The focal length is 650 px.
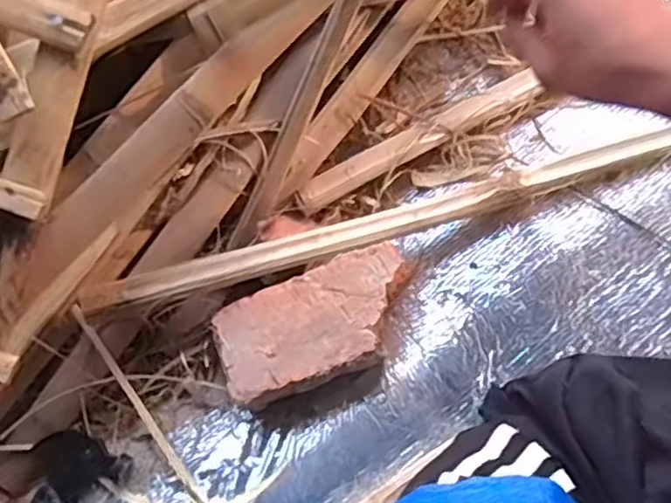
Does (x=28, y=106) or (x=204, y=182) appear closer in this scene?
(x=28, y=106)

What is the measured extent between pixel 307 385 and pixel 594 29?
0.301 m

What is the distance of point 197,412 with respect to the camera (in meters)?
0.520

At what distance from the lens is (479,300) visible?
0.516 meters

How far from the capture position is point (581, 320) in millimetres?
509

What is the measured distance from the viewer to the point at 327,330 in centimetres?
48.5

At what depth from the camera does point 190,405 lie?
52.2 centimetres

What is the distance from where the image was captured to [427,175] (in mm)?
548

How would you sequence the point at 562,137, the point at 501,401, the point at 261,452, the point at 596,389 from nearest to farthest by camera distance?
the point at 596,389 < the point at 501,401 < the point at 261,452 < the point at 562,137

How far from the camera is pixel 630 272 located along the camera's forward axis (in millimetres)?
516

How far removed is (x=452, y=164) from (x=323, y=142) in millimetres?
109

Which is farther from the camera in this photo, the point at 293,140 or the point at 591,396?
the point at 293,140

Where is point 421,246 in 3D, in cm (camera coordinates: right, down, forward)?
(7.1, -0.4, 54.2)

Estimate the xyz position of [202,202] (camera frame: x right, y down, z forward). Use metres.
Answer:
(-0.106, -0.039, 0.518)

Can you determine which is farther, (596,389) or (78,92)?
(78,92)

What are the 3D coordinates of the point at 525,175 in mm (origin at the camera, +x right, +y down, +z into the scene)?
(151, -60, 518)

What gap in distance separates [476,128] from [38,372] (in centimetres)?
40.1

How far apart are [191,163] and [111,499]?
0.265m

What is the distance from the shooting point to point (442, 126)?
0.542 m

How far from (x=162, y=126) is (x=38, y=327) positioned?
0.573ft

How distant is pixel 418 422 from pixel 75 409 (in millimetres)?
265

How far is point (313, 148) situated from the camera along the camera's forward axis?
549mm

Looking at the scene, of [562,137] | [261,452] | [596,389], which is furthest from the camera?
[562,137]
